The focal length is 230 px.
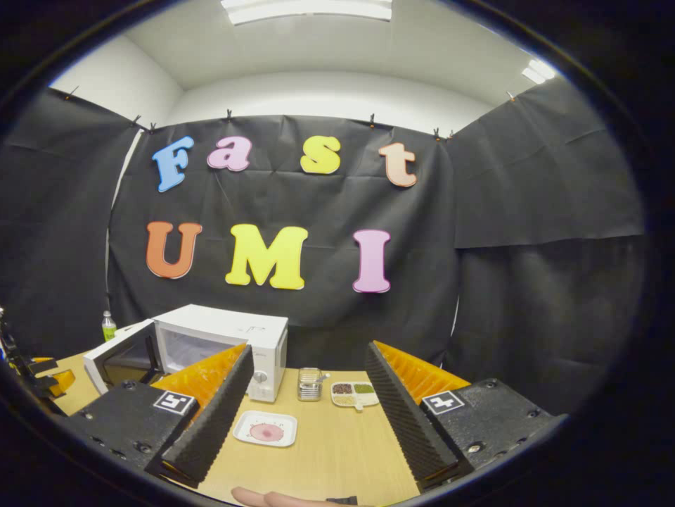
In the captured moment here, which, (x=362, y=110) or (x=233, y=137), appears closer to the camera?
(x=233, y=137)

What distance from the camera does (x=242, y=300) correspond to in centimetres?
90.4

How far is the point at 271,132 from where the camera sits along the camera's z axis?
0.961 m

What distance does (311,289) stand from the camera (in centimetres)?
94.0

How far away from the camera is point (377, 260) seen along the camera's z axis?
3.198 feet

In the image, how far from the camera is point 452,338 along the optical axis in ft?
3.118

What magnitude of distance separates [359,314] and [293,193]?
26.28 inches

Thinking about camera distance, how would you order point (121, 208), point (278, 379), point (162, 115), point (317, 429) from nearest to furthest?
point (317, 429), point (278, 379), point (121, 208), point (162, 115)

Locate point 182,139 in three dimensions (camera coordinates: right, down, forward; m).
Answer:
(-0.810, -0.726, 0.868)

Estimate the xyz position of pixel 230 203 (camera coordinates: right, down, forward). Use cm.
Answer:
(-47.5, -26.5, 92.0)

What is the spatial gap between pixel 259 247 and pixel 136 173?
91.9 cm

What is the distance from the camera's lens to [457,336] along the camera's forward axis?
0.919 metres

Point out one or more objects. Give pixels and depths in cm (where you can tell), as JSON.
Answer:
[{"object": "microwave", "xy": [230, 341], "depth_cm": 54.6}, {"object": "wire basket", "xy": [309, 383]}, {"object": "plate", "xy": [266, 429]}, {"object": "divided condiment dish", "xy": [354, 393], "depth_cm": 63.5}]

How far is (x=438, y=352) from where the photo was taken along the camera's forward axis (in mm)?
977

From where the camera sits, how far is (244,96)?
1.006 metres

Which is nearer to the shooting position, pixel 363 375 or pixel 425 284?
pixel 363 375

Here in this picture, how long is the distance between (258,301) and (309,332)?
0.270 metres

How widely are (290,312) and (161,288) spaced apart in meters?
0.664
